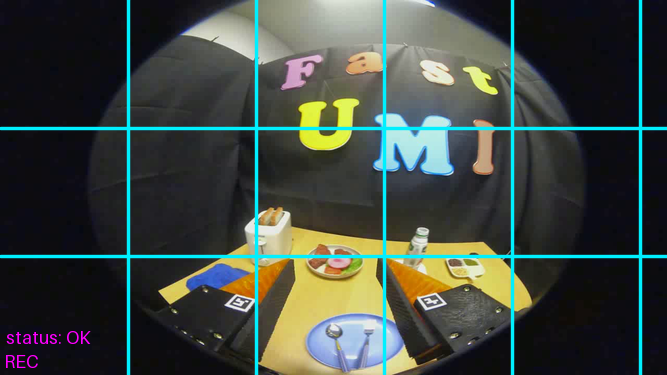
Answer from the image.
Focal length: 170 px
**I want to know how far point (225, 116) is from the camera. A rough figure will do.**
From the look of it, point (225, 116) is 706 millimetres from the camera.

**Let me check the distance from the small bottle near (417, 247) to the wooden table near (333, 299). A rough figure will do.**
In the real scene, the small bottle near (417, 247) and the wooden table near (333, 299) are separated by 288 millimetres, point to point.

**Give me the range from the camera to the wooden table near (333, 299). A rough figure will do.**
From the lens, the wooden table near (333, 299) is about 377 millimetres away.

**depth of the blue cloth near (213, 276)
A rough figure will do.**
The estimated depth of the blue cloth near (213, 276) from the camera is 323 millimetres.

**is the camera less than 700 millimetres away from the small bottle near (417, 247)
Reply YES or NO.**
YES

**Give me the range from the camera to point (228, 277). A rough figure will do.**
The distance between the lens and point (228, 277) is 343 millimetres.

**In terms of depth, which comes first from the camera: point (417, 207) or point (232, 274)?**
Of point (417, 207) and point (232, 274), the lower depth value goes to point (232, 274).

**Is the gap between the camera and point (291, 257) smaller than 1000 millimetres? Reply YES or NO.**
YES

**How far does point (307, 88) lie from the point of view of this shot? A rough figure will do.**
Point (307, 88) sits 689 millimetres from the camera.

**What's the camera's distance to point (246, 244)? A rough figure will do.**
Along the camera's viewing axis, point (246, 244) is 639 millimetres out.

